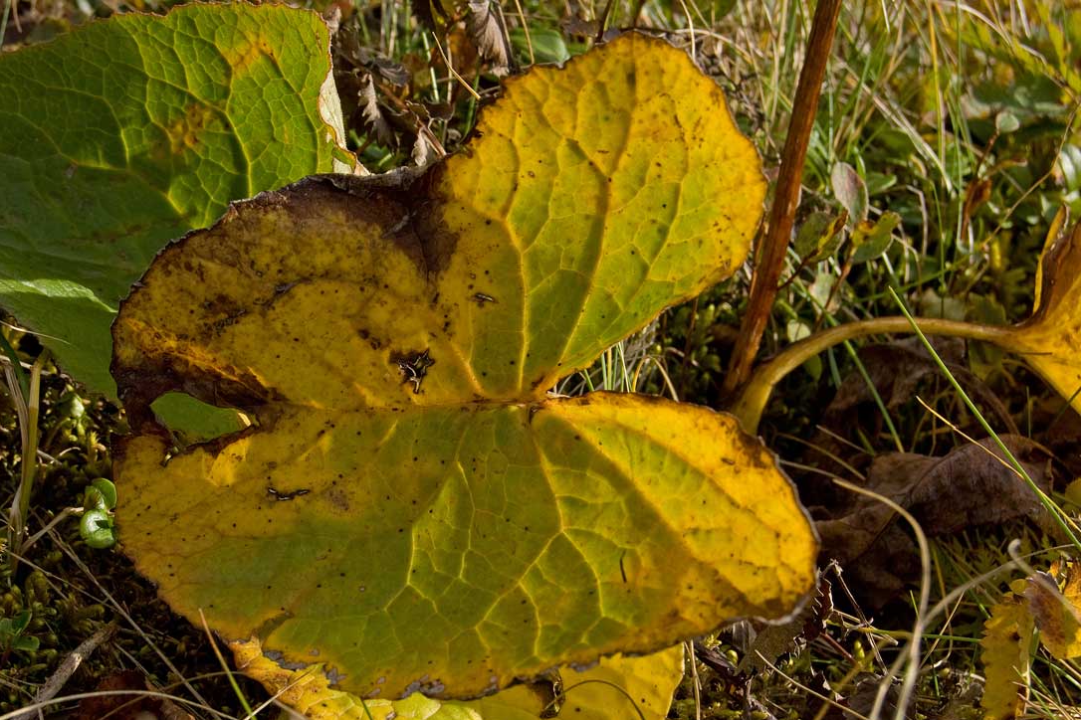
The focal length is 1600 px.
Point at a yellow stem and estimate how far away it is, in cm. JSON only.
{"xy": [832, 338], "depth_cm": 30.3}
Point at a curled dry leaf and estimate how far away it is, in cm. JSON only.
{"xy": [931, 505], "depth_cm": 30.6}
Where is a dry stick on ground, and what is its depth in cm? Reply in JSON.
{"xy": [47, 691], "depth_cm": 25.9}
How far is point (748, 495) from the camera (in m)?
0.23
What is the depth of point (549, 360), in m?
0.25
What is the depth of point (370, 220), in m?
0.24
